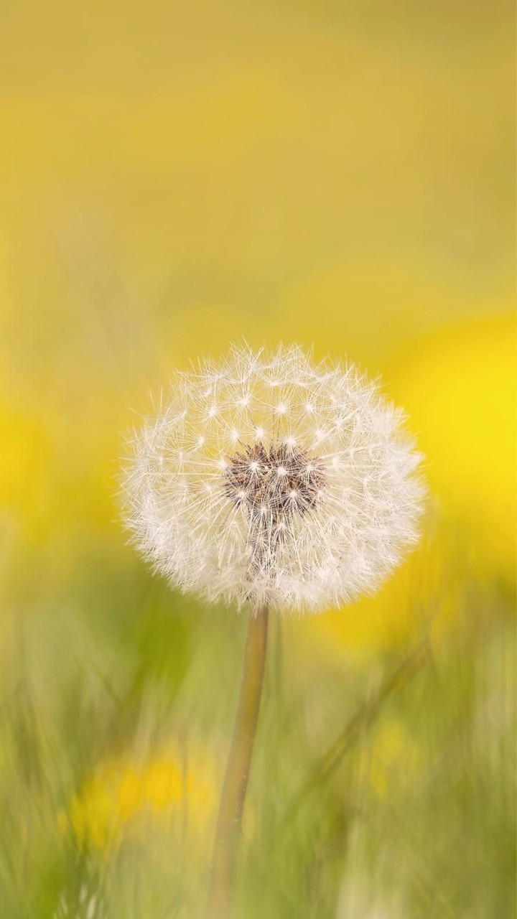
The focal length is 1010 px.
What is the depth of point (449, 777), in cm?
16.3
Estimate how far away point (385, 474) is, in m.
0.155
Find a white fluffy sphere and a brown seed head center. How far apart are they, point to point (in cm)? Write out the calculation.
White fluffy sphere: pixel (274, 483), depth ≈ 14.7 cm
Brown seed head center: pixel (274, 481), depth ≈ 14.7 cm
Offset in the image plane ≈ 0.0 cm
Depth offset = 14.7 - 14.7 = 0.0 cm
Total distance = sqrt(offset in the image plane^2 + depth offset^2) = sqrt(0.0^2 + 0.0^2) = 0.0 cm
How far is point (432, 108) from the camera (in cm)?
19.3
